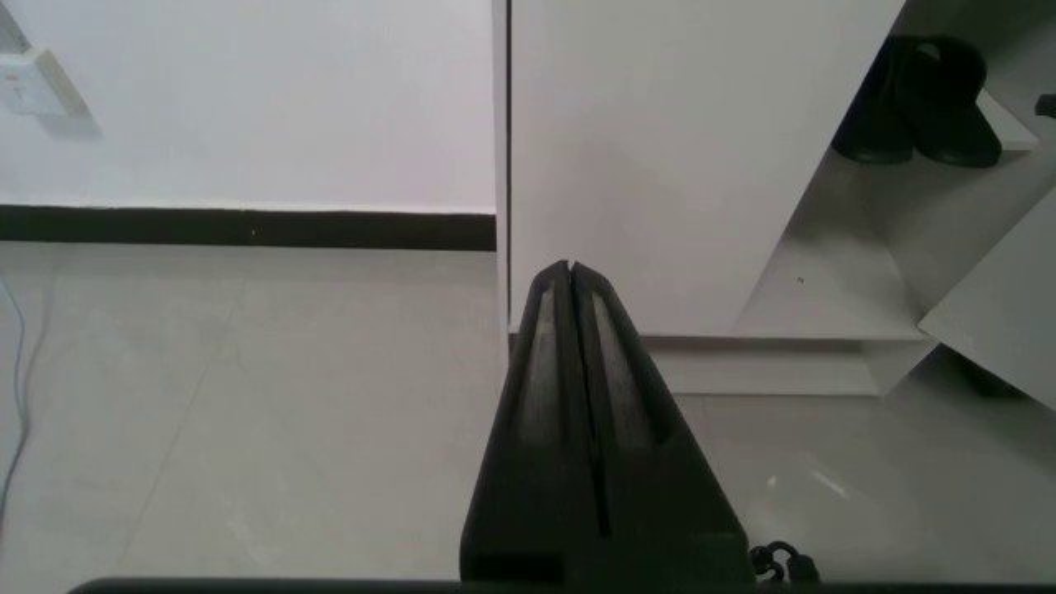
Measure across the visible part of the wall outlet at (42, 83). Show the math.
Actual span ≈ 6.4 cm
Opposite edges: (42, 50), (42, 114)
Span in pixels = 114 − 50 = 64 px
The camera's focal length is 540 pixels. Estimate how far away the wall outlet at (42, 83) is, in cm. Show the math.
Distance = focal length × actual span / span in pixels = 540 × 6.4 / 64 = 54.0 cm
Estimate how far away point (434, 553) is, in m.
0.493
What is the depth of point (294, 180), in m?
0.627
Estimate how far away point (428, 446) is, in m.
0.553
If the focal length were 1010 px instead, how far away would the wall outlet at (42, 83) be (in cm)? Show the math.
Distance = focal length × actual span / span in pixels = 1010 × 6.4 / 64 = 101.0 cm
